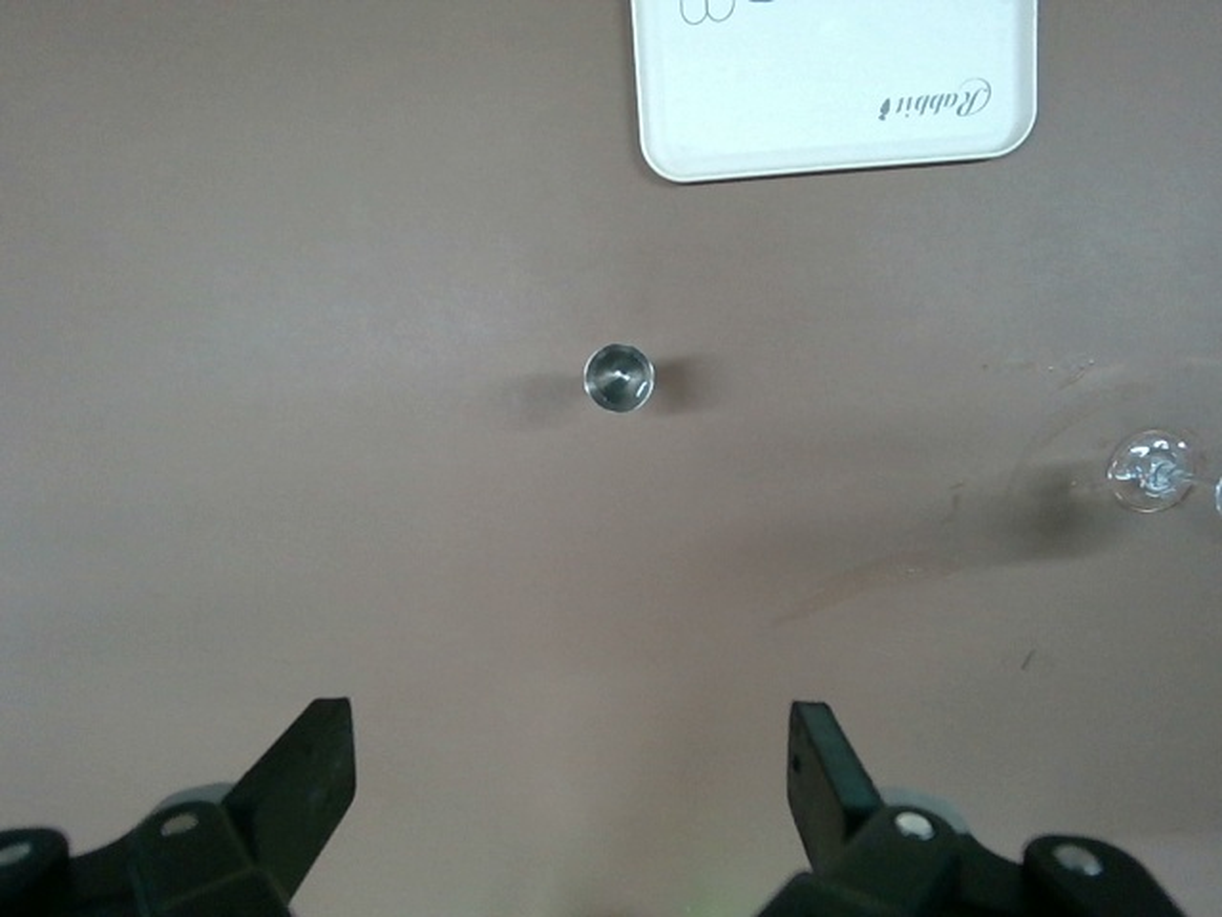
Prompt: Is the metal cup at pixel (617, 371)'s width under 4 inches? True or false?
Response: true

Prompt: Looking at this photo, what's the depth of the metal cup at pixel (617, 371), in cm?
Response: 61.3

